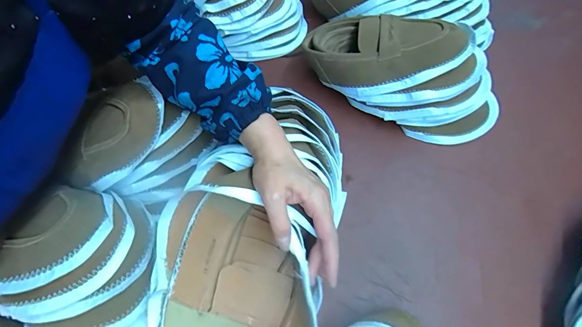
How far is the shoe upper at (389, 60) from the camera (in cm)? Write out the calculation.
Opposite edges: (308, 64), (474, 40)
Real span ≈ 28.0 cm
Apparent span = √((474 - 308)² + (64 - 40)²) = 168 px
Focal length ≈ 320 px
Distance from the camera = focal length × real span / apparent span = 320 × 28.0 / 168 = 53.3 cm
